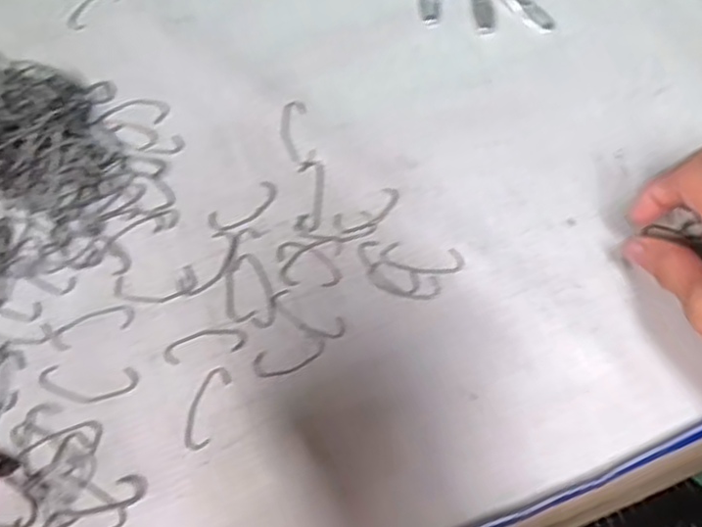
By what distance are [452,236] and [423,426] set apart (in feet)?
0.32

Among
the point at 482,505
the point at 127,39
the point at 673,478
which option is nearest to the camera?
the point at 482,505

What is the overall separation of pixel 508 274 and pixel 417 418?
87 millimetres

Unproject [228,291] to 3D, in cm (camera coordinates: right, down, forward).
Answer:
(-6.3, 1.4, 36.8)

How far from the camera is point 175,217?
38.2 centimetres

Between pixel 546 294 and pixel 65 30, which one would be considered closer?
pixel 546 294

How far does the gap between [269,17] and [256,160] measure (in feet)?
0.29

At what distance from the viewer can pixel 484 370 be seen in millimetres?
354

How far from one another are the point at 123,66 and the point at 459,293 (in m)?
0.23

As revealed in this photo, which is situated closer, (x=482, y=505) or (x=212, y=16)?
(x=482, y=505)

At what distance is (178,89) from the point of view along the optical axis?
404mm

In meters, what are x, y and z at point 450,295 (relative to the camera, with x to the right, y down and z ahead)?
(0.051, 0.016, 0.366)

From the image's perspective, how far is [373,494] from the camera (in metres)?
0.34

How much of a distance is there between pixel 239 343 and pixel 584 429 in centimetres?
17.2

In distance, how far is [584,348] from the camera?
1.169 feet

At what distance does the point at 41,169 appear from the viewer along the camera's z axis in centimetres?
38.0

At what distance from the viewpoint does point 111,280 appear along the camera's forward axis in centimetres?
37.1

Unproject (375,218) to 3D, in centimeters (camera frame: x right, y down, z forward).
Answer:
(1.3, -2.4, 38.0)

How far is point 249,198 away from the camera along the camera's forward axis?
38.4 centimetres

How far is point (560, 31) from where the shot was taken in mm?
413

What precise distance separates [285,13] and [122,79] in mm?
101

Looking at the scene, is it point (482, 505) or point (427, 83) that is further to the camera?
point (427, 83)

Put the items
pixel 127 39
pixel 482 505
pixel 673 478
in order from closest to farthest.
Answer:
pixel 482 505, pixel 673 478, pixel 127 39
